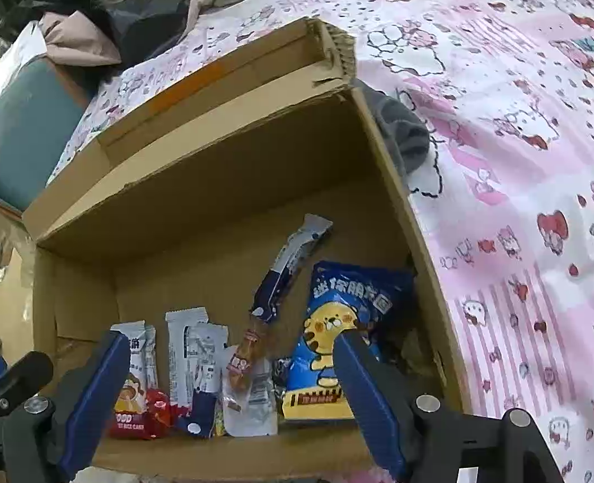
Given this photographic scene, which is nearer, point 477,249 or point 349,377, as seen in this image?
point 349,377

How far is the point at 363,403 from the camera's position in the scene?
9.0cm

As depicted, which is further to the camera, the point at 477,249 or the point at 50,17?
the point at 50,17

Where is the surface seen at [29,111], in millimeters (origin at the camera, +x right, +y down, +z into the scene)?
(-550, -286, 529)

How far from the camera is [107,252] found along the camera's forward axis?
0.277 m

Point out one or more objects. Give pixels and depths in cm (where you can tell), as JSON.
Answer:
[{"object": "open cardboard box", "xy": [200, 187], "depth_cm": 22.9}, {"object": "white rice-cake packet", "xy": [132, 389]}, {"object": "slim dark-blue stick packet", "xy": [289, 265], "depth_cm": 24.6}, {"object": "blue tiger bag", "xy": [345, 321]}]

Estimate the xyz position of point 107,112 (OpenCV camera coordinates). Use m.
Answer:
(-0.397, -0.284, 0.627)

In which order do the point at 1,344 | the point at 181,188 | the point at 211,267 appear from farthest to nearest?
the point at 1,344
the point at 211,267
the point at 181,188

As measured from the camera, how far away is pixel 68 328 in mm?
241

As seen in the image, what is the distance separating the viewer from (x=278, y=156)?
219mm

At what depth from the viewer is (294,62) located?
1.047 feet

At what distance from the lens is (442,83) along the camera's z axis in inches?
12.21

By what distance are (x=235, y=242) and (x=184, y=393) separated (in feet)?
0.435

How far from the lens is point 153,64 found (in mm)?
679

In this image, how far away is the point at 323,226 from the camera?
252mm

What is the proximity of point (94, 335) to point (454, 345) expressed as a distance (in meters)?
0.289

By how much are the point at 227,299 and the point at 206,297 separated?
0.020 metres

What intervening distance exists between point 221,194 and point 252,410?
0.520 feet
